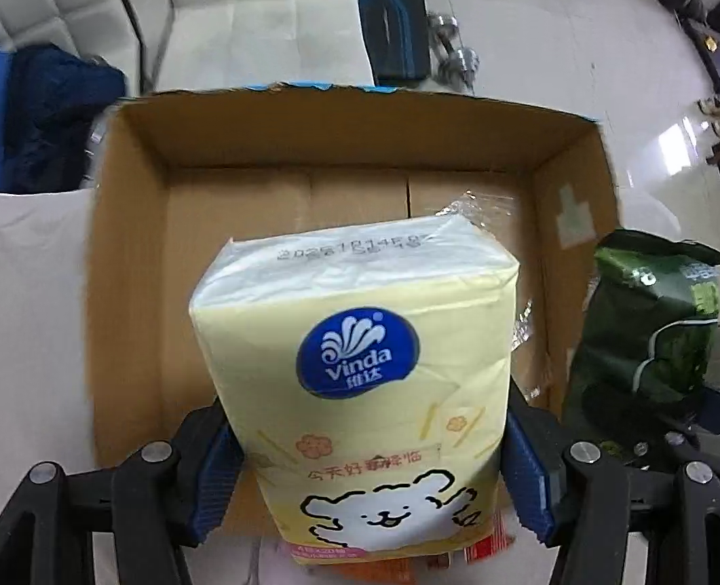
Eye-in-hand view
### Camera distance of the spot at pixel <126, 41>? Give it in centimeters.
I'd estimate 61.6 cm.

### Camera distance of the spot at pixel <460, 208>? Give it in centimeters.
I'd estimate 32.7 cm.

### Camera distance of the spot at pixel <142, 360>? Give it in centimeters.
I'd estimate 25.1 cm.

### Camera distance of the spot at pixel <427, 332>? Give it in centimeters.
I'd estimate 7.5 cm.

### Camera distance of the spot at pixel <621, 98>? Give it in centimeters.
I'd estimate 128.5 cm.

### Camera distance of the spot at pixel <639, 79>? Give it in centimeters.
I'd estimate 133.5 cm.

